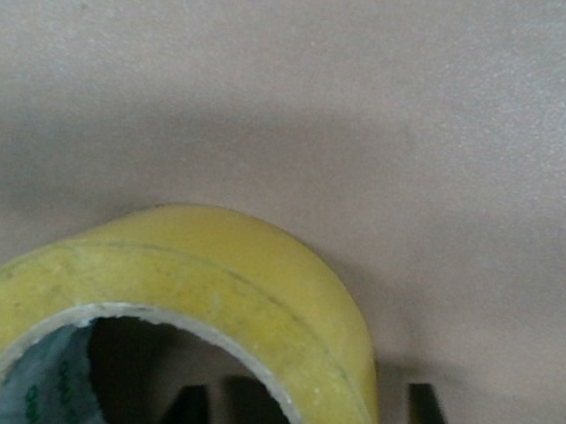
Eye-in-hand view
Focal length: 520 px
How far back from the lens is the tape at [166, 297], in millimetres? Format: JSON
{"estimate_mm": 112}
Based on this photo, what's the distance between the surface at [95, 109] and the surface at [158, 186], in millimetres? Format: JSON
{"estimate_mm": 26}
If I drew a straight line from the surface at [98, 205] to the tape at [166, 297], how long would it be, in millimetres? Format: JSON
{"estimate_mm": 49}
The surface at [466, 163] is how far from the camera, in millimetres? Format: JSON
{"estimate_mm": 132}
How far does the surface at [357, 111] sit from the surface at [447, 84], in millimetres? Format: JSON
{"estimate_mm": 24}
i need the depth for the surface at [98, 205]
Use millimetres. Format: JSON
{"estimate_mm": 149}
